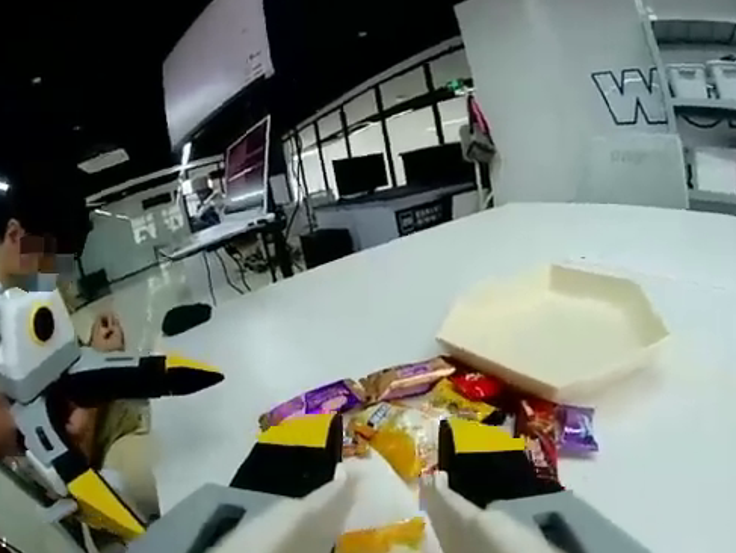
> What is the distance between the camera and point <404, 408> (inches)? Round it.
8
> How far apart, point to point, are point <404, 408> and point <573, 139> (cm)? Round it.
267
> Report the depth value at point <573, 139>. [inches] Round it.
78
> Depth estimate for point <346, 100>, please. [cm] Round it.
451
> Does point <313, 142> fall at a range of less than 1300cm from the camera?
yep
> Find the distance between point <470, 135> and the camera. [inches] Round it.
95
